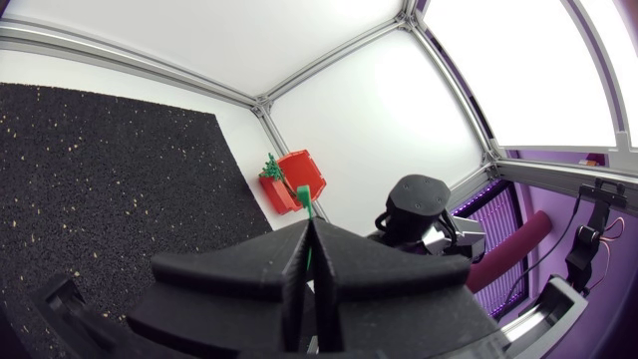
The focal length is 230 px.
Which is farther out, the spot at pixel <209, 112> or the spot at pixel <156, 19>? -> spot at pixel <209, 112>
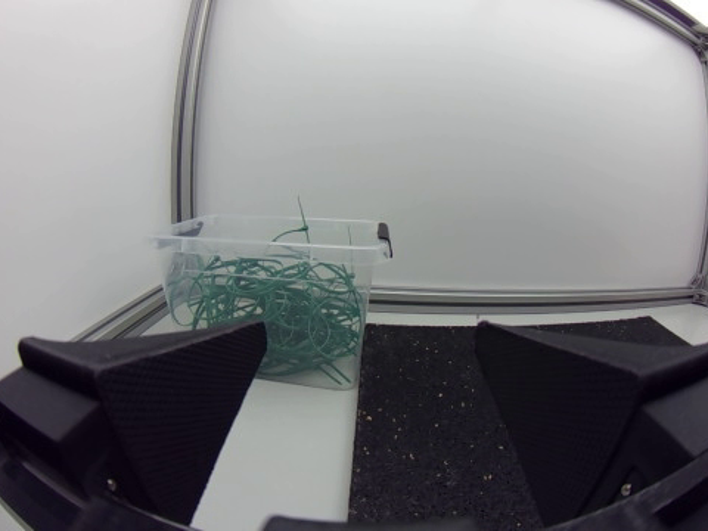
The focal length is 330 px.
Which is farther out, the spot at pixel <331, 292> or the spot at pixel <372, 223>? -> spot at pixel <372, 223>
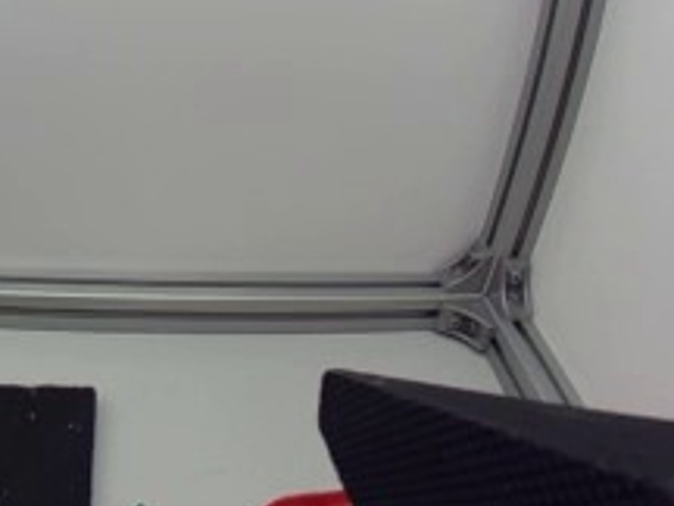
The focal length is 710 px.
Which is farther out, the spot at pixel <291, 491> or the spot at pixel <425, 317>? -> spot at pixel <425, 317>
